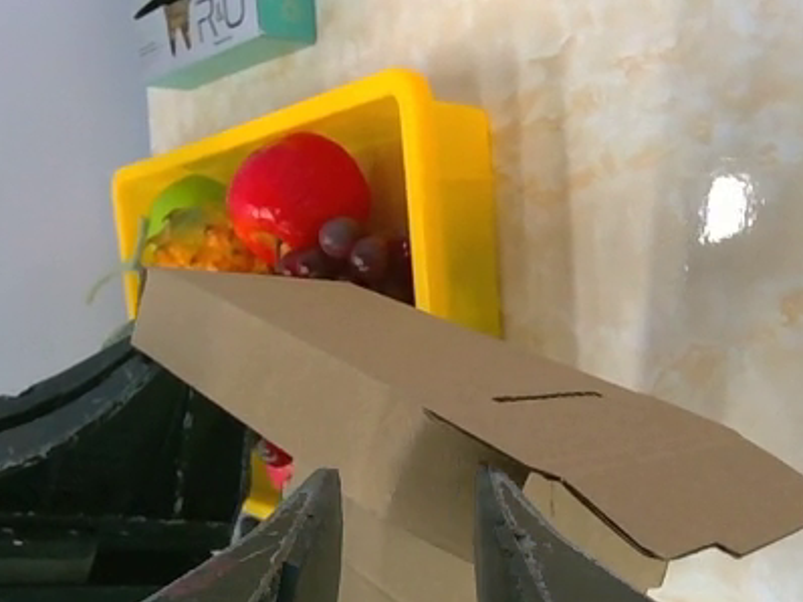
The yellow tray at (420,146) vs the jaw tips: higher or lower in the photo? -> The yellow tray at (420,146) is higher in the photo.
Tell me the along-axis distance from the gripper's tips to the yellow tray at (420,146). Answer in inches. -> 8.8 in more.
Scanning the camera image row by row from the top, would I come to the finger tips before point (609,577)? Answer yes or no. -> Yes.
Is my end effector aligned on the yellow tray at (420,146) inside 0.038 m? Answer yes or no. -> no
